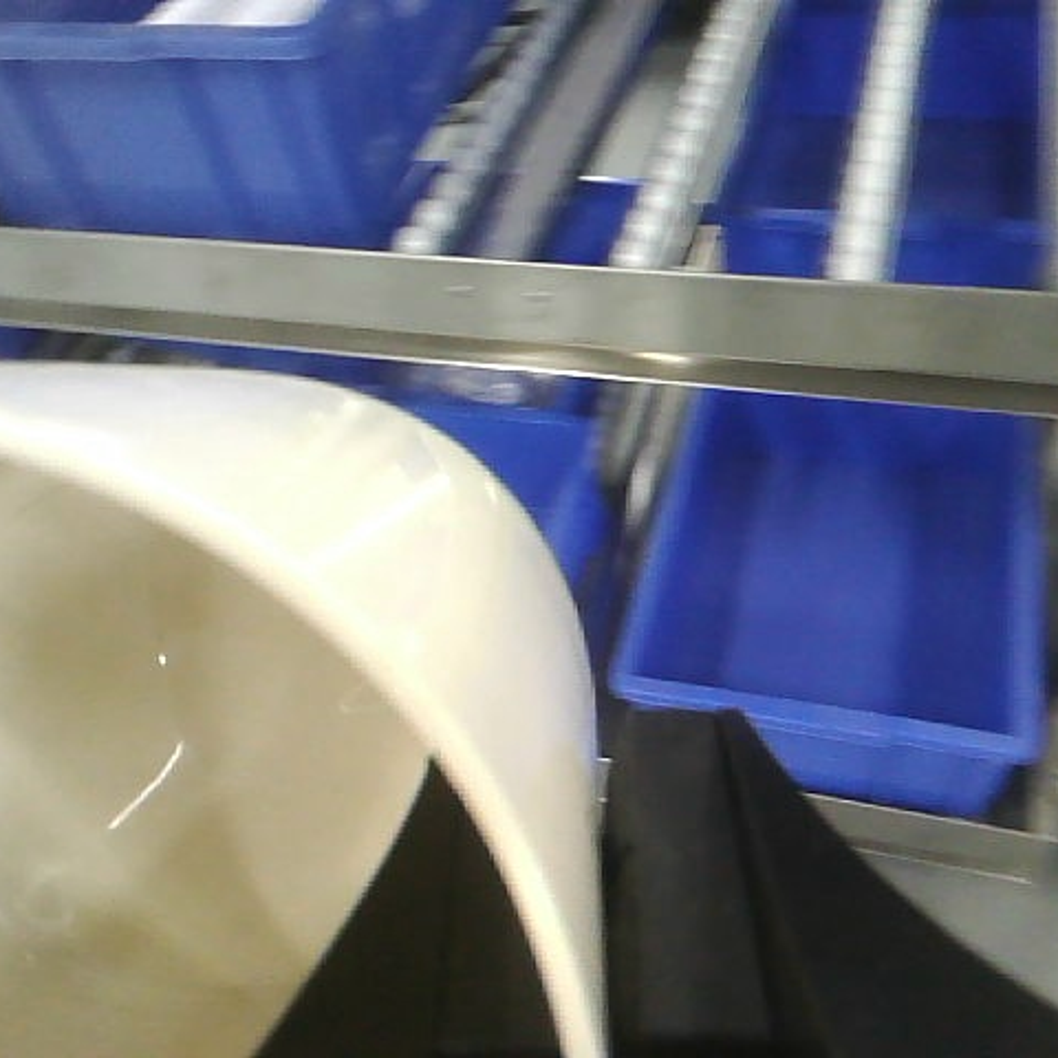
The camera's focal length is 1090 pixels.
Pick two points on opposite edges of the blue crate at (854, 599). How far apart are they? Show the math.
Real size ≈ 36.1 cm
Opposite edges: (642, 573), (1038, 622)
Size in the image = √((1038 - 642)² + (622 - 573)²) = 399 px
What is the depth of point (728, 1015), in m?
0.07
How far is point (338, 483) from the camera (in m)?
0.10
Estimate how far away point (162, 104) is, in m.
0.74
